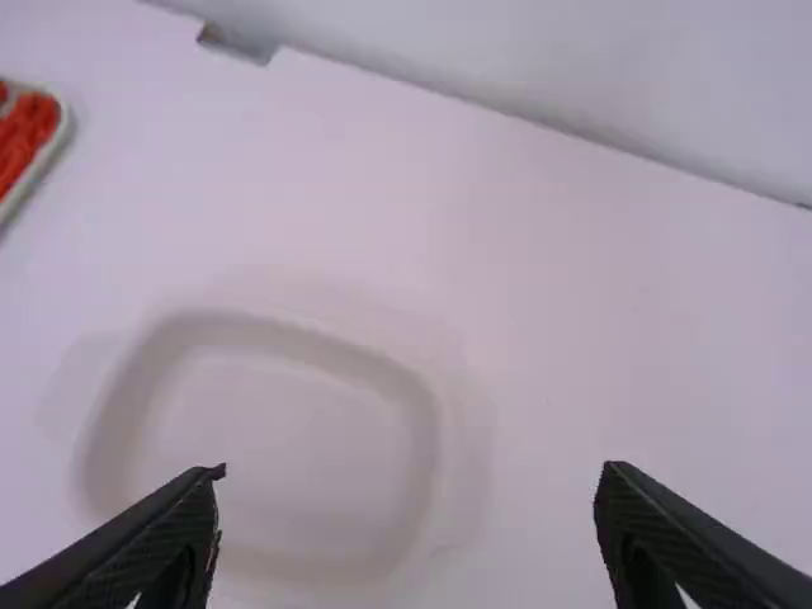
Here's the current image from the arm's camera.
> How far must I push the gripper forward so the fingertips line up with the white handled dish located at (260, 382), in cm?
The white handled dish located at (260, 382): 19.4 cm.
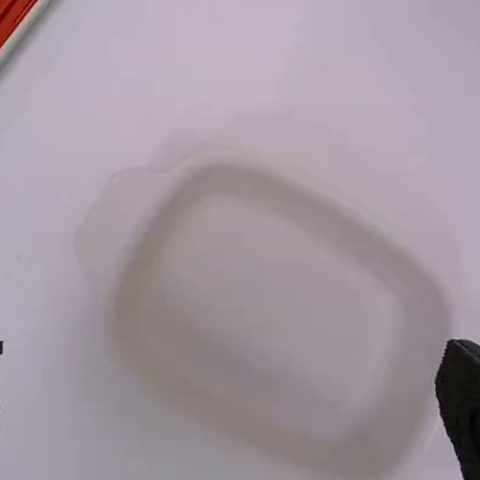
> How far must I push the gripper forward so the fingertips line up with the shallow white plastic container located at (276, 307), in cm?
The shallow white plastic container located at (276, 307): 15.8 cm.
